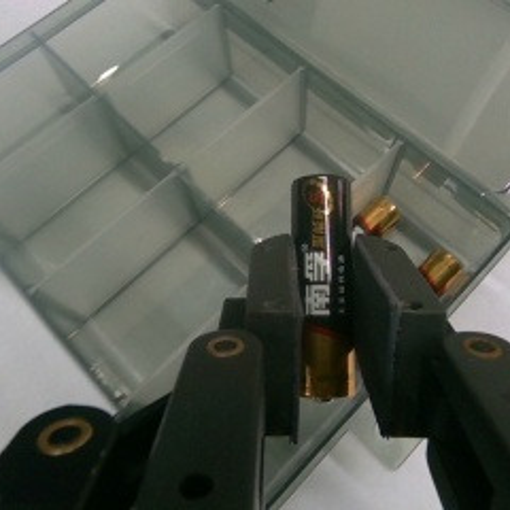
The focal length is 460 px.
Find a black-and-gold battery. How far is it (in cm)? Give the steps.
Pixel: (321, 224)
Endpoints: (319, 175), (327, 398)
Size in pixels = sqrt((327 - 319)**2 + (398 - 175)**2) = 223 px
True size ~ 4.6 cm
Depth = focal length * true size / size in pixels = 460 * 4.6 / 223 = 9.5 cm
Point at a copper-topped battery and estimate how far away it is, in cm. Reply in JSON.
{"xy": [379, 217], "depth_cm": 18.3}
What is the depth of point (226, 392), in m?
0.061
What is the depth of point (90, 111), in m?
0.178
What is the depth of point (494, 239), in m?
0.193
